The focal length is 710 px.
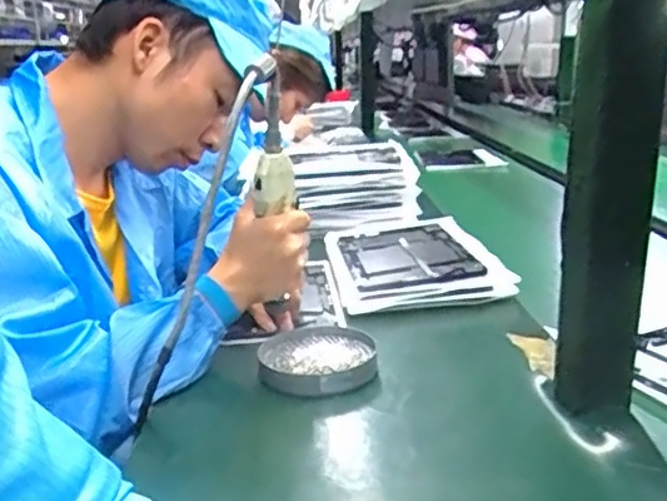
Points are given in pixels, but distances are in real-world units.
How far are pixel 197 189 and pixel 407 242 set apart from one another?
1.012ft

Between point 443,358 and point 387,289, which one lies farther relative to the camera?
point 387,289

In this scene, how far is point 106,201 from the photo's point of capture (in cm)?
81.2

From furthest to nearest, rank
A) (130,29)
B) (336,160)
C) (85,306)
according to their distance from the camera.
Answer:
(336,160) > (130,29) > (85,306)

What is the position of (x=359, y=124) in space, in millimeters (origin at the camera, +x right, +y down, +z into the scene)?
(102, -492, 2776)

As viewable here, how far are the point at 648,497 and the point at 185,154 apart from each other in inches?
21.52

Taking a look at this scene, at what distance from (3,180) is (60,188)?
7.8cm

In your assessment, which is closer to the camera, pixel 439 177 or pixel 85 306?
pixel 85 306

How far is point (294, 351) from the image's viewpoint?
71.3cm

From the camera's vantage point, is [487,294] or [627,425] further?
[487,294]

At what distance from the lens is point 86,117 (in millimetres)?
762

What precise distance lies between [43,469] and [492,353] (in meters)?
0.496

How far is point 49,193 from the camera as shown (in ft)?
2.225

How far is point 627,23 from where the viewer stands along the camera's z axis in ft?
1.545

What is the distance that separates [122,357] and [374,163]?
0.710 meters

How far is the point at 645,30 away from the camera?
0.454 metres

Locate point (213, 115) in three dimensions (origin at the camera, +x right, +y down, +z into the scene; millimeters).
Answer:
(-134, -150, 783)

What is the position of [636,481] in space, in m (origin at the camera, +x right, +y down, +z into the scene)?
(0.205, 0.156, 0.487)

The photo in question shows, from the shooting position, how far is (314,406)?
63.4 cm

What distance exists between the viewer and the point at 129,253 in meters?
0.827

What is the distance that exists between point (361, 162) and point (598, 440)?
813 mm

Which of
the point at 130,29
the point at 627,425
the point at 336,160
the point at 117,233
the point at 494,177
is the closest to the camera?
the point at 627,425

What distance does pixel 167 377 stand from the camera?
0.649m
